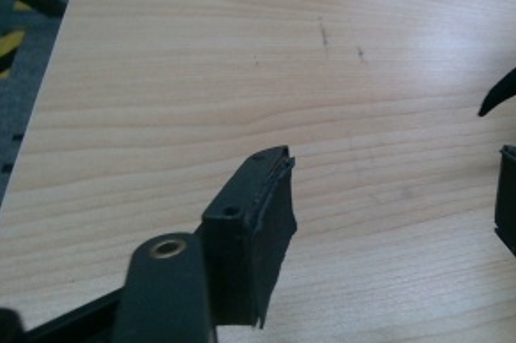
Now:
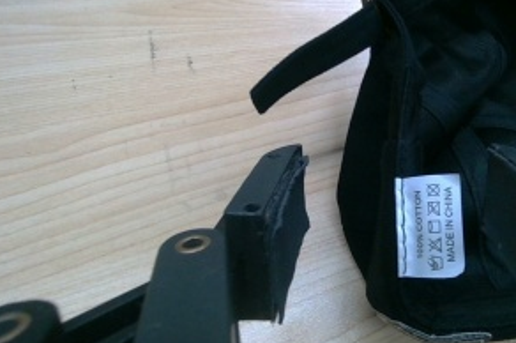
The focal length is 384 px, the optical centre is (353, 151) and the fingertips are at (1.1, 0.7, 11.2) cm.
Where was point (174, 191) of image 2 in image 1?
[360, 182]
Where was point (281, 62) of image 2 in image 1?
[511, 71]
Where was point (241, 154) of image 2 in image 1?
[421, 153]
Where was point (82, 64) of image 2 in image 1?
[262, 42]
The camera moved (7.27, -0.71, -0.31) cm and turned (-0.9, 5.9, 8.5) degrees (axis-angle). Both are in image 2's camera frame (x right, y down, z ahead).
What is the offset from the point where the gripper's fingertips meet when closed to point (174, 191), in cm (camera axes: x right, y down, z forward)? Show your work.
Same point in image 1: (360, 182)
Lens distortion: small
Corrected for the turn = (360, 182) rotated by (0.9, -5.9, -8.5) degrees = (325, 178)
Disparity in x = 325 - 174 = 151 px
Pixels from centre = 325 - 353 = -28 px
Depth = (focal length · move right - pixels from centre · move ahead) / disparity = (384 · 7.27 - (-28) · (-0.31)) / 151 = (2791.68 - 8.68) / 151 = 2783 / 151 = 18.4 cm
Right of the camera = (x - centre x) · depth / focal length = (174 - 353) · 18.4 / 384 = -8.6 cm
Down from the camera = (y - centre y) · depth / focal length = (191 - 151) · 18.4 / 384 = 1.9 cm
Offset = (right, down, depth) - fingertips = (-8.6, 1.9, 18.4) - (1.1, 0.7, 11.2) = (-9.7, 1.2, 7.2) cm
Between the fingers? no
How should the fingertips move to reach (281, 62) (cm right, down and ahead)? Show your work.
Same point in image 1: (511, 71)
Lens distortion: small
Corrected for the turn = (511, 71) rotated by (0.9, -5.9, -8.5) degrees = (454, 49)
Disparity in x = 454 - 281 = 173 px
Pixels from centre = 454 - 353 = 101 px
Depth = (focal length · move right - pixels from centre · move ahead) / disparity = (384 · 7.27 - 101 · (-0.31)) / 173 = (2791.68 - (-31.31)) / 173 = 2822.99 / 173 = 16.3 cm
Right of the camera = (x - centre x) · depth / focal length = (281 - 353) · 16.3 / 384 = -3.1 cm
Down from the camera = (y - centre y) · depth / focal length = (62 - 151) · 16.3 / 384 = -3.8 cm
Offset = (right, down, depth) - fingertips = (-3.1, -3.8, 16.3) - (1.1, 0.7, 11.2) = (-4.2, -4.5, 5.1) cm
Between the fingers? no
